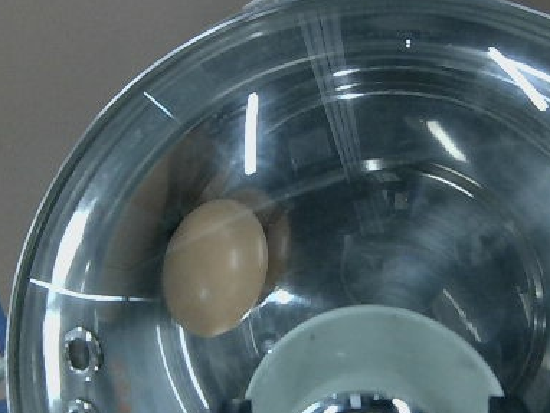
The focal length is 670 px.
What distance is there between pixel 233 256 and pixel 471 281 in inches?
3.99

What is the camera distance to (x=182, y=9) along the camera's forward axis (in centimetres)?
34.2

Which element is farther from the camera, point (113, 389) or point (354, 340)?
point (113, 389)

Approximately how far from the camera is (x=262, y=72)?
227 millimetres

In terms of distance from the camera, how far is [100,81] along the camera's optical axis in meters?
0.355

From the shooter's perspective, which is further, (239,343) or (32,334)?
(239,343)

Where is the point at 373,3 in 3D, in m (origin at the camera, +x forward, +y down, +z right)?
(0.200, -0.061, 0.030)

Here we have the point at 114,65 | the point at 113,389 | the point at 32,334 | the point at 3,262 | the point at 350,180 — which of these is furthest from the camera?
the point at 3,262

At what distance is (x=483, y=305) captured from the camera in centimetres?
28.2

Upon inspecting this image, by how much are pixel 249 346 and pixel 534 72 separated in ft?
0.552

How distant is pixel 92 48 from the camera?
354 millimetres

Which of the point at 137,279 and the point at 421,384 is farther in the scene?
the point at 137,279

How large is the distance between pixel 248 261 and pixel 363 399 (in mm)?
148

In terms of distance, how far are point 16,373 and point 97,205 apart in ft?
0.201

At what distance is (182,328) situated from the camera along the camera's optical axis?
28.5 cm

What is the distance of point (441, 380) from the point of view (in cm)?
14.8

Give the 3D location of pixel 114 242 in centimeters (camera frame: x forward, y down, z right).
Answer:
(23.9, 1.3, -5.6)

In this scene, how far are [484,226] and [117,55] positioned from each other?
205mm

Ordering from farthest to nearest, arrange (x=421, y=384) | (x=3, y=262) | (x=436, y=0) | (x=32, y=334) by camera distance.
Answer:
(x=3, y=262), (x=32, y=334), (x=436, y=0), (x=421, y=384)

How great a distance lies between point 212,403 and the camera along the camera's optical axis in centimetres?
29.2

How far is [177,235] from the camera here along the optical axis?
27.5 cm

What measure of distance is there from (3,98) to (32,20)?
0.146 feet

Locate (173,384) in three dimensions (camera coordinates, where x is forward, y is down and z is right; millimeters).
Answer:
(278, 73, -41)
